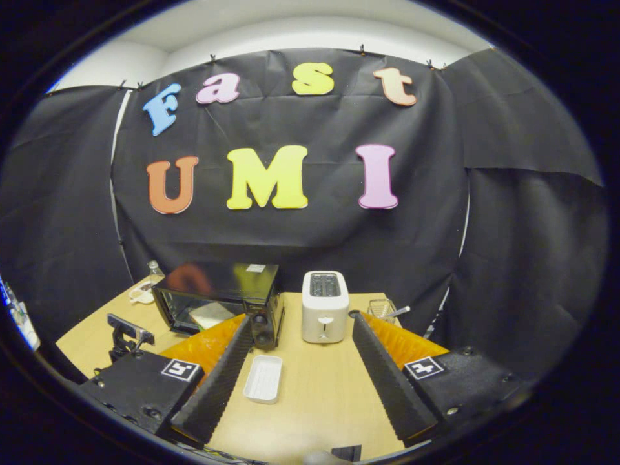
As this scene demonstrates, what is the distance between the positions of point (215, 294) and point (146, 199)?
785mm

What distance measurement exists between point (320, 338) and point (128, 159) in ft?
4.235

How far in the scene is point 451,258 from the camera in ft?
2.720

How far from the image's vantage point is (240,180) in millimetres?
816

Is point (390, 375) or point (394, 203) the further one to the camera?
point (394, 203)

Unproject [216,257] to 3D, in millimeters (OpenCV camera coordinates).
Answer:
(-414, 125, 852)

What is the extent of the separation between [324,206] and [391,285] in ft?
1.639

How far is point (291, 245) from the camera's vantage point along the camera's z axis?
0.833 metres

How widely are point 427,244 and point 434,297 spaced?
335mm

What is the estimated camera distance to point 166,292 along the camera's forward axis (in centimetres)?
43.7

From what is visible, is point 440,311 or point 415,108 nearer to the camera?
point 415,108

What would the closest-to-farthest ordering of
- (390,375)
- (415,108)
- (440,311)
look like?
(390,375) < (415,108) < (440,311)

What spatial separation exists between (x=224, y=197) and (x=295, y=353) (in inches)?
28.47

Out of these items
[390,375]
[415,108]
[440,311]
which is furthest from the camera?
[440,311]

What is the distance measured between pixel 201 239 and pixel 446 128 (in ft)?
4.334

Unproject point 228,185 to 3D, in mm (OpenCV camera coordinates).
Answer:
(-340, -228, 811)

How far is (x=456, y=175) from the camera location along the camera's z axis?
2.484 ft

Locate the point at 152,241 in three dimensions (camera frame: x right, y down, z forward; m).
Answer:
(-0.801, 0.046, 0.833)

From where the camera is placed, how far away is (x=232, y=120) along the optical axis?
75.9 centimetres

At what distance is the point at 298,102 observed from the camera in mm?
745

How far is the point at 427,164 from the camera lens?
76.0cm

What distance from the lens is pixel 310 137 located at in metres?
0.778

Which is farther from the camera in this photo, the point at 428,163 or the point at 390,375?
the point at 428,163
